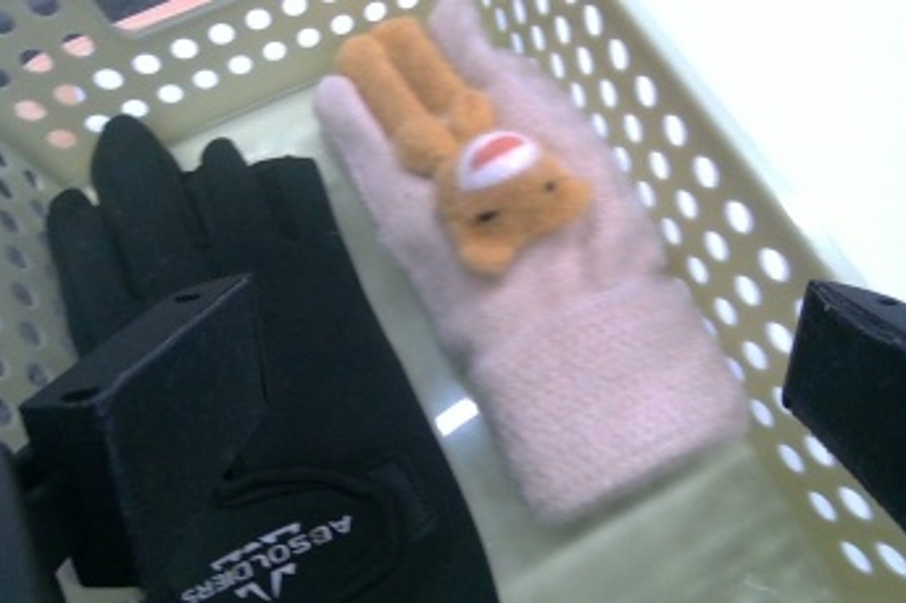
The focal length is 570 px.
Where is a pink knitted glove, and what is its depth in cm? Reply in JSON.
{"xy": [578, 340], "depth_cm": 15.9}
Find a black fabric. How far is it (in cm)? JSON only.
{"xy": [233, 217], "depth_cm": 19.5}
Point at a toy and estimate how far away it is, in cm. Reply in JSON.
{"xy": [512, 196], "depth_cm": 15.6}
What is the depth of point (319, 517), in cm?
16.3
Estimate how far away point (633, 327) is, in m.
0.162
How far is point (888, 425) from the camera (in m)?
0.072
